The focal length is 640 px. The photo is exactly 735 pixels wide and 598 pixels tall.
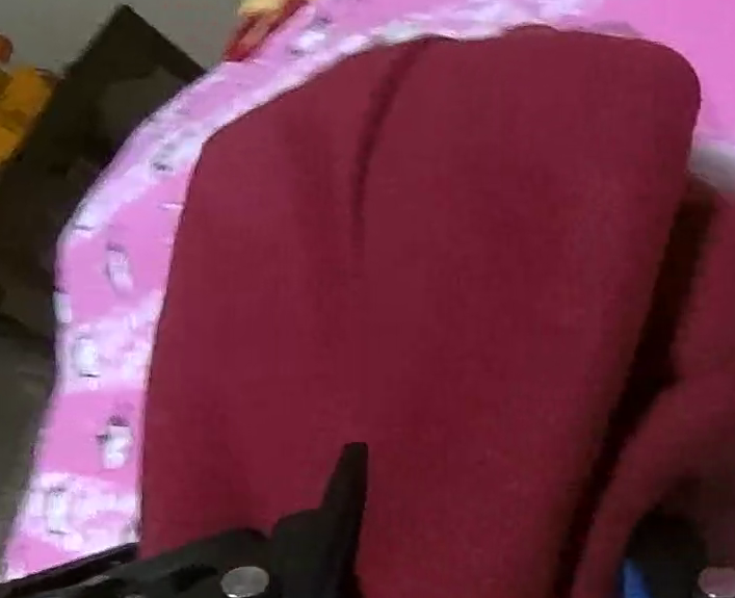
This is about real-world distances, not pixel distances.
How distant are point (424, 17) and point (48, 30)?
2128 millimetres

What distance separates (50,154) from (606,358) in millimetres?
1820

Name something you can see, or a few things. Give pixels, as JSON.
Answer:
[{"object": "dark cabinet", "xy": [70, 160]}]

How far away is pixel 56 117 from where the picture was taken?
1598 mm

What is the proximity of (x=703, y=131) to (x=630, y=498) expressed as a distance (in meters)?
0.11

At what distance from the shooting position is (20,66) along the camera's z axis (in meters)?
2.14

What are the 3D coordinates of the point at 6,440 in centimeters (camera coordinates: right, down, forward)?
(-144.5, 54.5, 219.5)

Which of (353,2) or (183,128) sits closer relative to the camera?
(353,2)

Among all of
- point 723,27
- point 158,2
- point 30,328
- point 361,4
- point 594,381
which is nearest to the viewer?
point 594,381

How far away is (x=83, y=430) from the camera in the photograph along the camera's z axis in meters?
0.50

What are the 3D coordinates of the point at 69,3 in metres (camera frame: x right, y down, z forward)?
(-1.003, -0.930, 1.754)

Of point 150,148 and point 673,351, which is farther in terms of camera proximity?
point 150,148

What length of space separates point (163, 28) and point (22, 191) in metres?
0.65

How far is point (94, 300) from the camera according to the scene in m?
0.54

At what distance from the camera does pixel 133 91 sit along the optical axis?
178.7 centimetres

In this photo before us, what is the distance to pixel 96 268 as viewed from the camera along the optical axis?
1.743 ft

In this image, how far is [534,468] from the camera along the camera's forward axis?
0.08 meters

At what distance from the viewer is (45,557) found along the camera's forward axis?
0.47 meters
